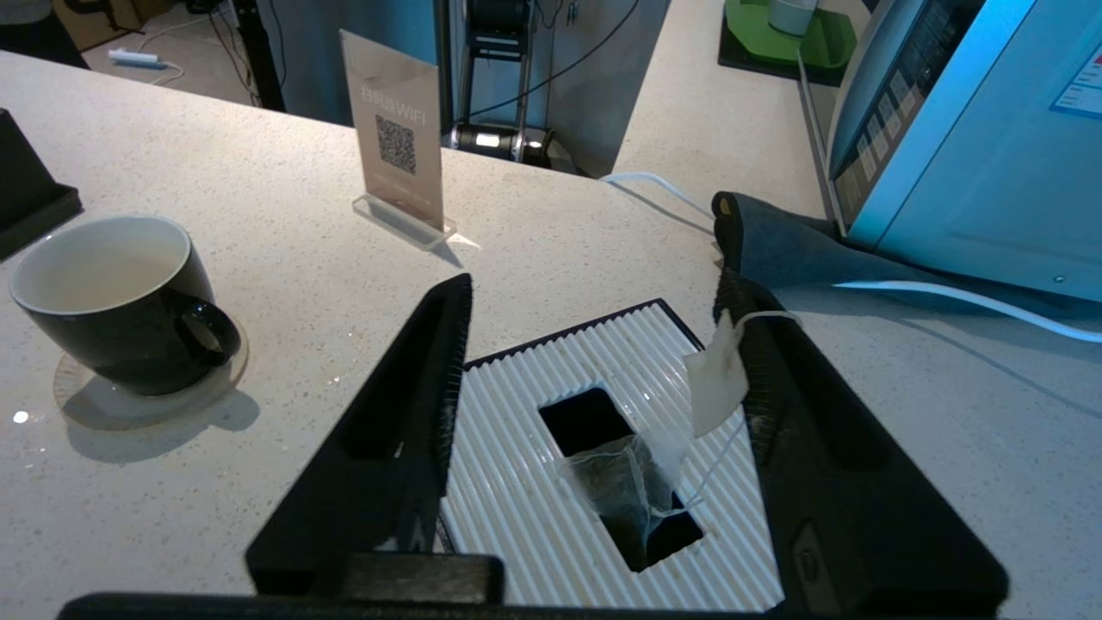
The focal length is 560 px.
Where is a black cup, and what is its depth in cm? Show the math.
Pixel: (108, 285)
Endpoints: (79, 225), (165, 393)
Apparent span = √((165 − 79)² + (393 − 225)²) = 189 px
Physical span ≈ 11.7 cm
Distance = focal length × physical span ÷ apparent span = 560 × 11.7 ÷ 189 = 34.7 cm
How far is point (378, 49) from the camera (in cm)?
42.2
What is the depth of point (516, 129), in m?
1.353
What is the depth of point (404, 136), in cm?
46.1
